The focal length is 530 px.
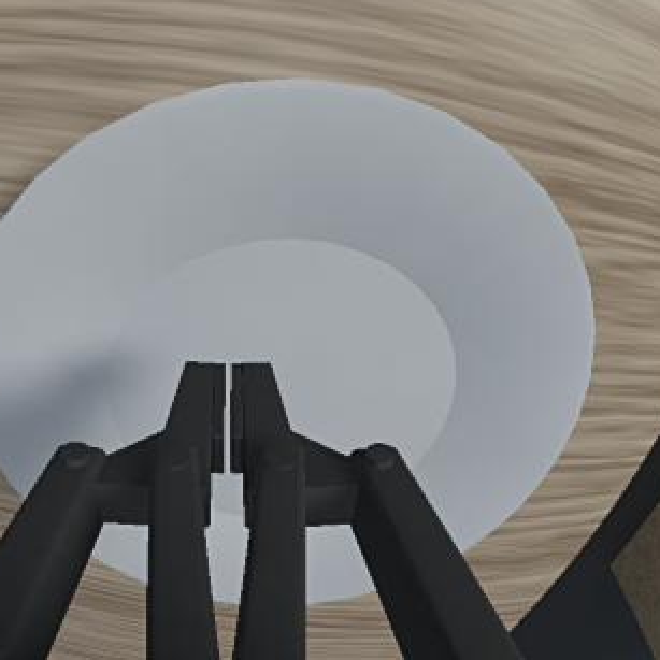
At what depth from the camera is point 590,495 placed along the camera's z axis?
0.204 metres

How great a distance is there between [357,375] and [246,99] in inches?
3.23

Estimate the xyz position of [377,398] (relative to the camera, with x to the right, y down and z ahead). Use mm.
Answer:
(14, 20, 156)

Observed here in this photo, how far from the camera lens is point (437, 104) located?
11.9 centimetres

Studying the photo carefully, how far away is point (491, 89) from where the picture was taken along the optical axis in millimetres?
119

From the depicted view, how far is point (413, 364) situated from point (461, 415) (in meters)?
0.026

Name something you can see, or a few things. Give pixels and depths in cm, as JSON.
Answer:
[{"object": "plate", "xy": [297, 271], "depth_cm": 13.2}]

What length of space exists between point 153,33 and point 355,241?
2.74 inches

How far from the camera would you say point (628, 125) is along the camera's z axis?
0.128 metres

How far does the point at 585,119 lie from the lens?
12.6 centimetres

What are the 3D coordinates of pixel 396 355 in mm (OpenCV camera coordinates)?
(19, 7, 149)

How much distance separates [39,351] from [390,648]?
0.234 metres

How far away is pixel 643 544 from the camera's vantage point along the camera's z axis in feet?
5.216

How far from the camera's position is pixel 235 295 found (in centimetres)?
13.4

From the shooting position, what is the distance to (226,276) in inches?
5.14
